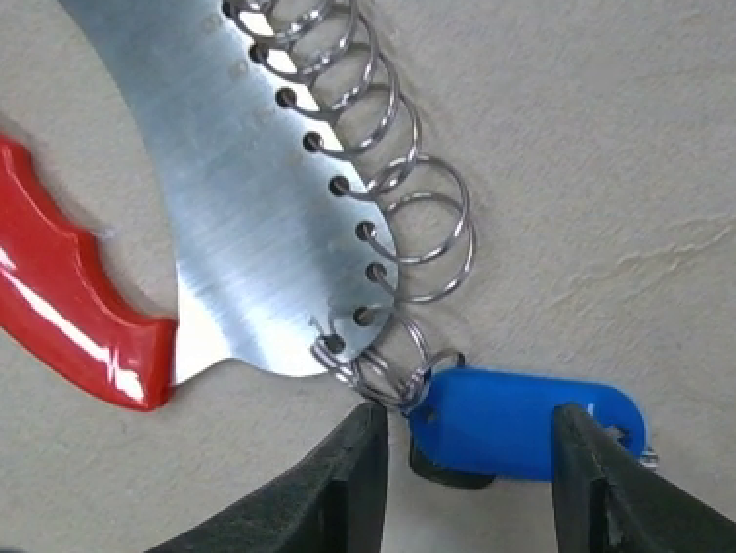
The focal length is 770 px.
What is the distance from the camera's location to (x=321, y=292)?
16.3cm

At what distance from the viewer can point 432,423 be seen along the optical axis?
0.511 feet

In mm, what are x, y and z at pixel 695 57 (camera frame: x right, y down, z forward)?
(64, -43, 146)

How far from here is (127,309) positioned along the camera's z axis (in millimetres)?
172

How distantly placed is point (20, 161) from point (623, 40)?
4.97 inches

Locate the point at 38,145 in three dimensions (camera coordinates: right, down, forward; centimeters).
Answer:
(-6.9, -2.7, 17.4)

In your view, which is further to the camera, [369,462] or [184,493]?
[184,493]

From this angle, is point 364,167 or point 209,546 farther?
point 364,167

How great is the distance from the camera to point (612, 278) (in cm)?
15.2

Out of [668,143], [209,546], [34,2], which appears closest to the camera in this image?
[209,546]

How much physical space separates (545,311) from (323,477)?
2.79 inches

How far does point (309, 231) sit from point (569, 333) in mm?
58

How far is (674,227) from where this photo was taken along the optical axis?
14.9 cm

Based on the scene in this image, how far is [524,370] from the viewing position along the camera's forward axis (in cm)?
15.8

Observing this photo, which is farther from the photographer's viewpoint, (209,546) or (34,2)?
(34,2)

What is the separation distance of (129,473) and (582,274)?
11.0 cm

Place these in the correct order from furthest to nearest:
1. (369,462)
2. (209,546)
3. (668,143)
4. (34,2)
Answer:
1. (34,2)
2. (668,143)
3. (369,462)
4. (209,546)

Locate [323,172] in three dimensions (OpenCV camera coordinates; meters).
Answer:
(-0.009, -0.021, 0.161)

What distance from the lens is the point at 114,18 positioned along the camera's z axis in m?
0.17

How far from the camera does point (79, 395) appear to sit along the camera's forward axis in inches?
7.02

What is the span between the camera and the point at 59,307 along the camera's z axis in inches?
6.75

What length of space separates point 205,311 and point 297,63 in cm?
5.5
